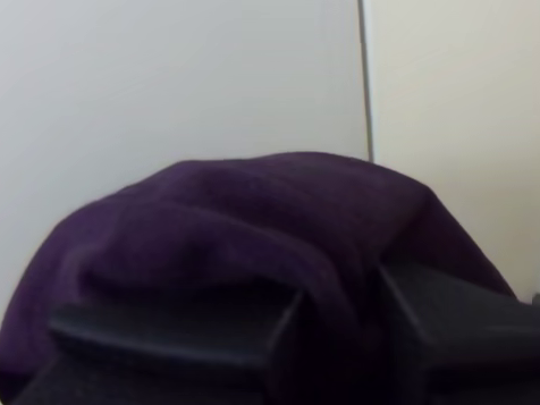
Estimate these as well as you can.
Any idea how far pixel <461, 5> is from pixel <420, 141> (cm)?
About 27.1 cm
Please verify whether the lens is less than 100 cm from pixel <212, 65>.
Yes
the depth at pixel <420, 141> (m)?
About 0.647 m
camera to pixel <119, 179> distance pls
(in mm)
About 436 mm
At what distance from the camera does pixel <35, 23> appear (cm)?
About 32.5 cm
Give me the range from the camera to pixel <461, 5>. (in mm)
About 579 mm
